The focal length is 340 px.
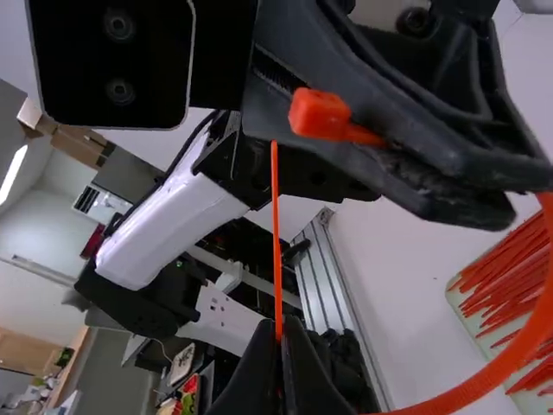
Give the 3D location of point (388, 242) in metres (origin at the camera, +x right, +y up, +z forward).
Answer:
(0.240, -0.067, 0.733)

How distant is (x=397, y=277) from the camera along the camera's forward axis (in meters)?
0.67

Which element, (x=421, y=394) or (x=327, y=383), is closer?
(x=327, y=383)

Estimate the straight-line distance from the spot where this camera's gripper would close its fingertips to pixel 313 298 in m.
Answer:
0.72

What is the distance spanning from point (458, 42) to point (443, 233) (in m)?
0.60

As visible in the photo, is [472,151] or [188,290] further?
[188,290]

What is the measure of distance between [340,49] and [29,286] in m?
4.51

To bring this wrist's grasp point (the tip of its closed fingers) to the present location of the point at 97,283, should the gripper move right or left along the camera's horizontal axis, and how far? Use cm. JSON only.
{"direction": "left", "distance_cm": 17.7}

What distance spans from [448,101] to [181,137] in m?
0.78

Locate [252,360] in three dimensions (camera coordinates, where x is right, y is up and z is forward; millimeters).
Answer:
(-5, -30, 68)

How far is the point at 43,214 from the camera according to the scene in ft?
15.51

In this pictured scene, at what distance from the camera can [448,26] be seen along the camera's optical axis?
90 millimetres

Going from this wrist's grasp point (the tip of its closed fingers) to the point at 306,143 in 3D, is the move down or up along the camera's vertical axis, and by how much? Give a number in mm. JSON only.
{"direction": "up", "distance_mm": 50}

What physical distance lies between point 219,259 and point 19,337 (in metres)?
3.10

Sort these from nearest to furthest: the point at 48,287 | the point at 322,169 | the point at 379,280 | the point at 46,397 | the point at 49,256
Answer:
the point at 322,169 → the point at 379,280 → the point at 46,397 → the point at 48,287 → the point at 49,256

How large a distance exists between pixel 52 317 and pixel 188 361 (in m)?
2.70

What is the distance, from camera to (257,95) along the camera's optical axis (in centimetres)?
10.2

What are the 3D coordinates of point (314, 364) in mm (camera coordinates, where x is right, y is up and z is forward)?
(7, -30, 66)

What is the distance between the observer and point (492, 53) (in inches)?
3.16

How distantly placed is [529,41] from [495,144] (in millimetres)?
864

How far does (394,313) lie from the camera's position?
2.063 ft

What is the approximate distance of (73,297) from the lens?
215.8 centimetres

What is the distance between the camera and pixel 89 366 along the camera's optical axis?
2.41 m

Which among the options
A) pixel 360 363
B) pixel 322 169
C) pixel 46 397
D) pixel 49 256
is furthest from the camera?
pixel 49 256

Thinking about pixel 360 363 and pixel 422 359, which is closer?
pixel 422 359

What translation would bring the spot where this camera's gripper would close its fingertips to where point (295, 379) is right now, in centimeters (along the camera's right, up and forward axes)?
(0.2, 0.4, -3.4)

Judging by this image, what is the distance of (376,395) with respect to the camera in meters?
0.56
